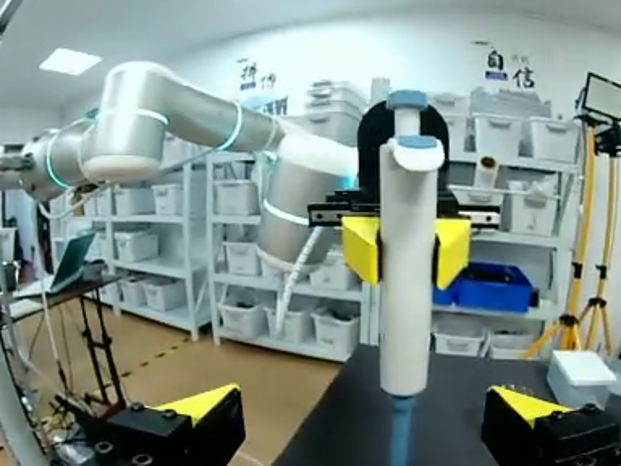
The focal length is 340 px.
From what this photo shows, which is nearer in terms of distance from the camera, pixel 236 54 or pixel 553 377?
pixel 553 377

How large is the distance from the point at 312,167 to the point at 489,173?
1406 mm

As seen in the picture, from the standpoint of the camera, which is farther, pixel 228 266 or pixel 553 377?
pixel 228 266

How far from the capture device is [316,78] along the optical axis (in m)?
2.529

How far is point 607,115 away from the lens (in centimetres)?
116.0

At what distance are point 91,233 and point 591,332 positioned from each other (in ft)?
9.174

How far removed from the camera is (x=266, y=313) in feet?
7.575

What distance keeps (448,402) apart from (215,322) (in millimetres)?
2209

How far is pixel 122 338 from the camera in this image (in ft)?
8.120

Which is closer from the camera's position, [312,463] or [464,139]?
[312,463]

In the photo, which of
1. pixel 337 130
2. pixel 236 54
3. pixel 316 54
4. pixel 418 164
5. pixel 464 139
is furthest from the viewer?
pixel 236 54

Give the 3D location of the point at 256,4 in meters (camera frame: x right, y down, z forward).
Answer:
(-0.506, -1.835, 2.275)

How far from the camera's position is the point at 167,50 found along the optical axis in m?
3.016

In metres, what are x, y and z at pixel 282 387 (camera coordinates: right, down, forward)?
(-0.192, 0.909, 1.890)

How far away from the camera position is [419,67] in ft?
7.200

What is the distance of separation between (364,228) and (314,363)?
7.163 ft

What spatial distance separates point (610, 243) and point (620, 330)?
924 millimetres

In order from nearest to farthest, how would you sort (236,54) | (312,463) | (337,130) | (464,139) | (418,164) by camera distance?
(418,164) < (312,463) < (464,139) < (337,130) < (236,54)

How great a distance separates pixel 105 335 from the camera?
1407 mm

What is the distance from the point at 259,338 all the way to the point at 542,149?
2.154 meters

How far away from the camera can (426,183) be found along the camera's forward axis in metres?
0.136

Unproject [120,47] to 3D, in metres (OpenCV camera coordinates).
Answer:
(-2.012, -1.921, 2.730)

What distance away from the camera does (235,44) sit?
281.8cm
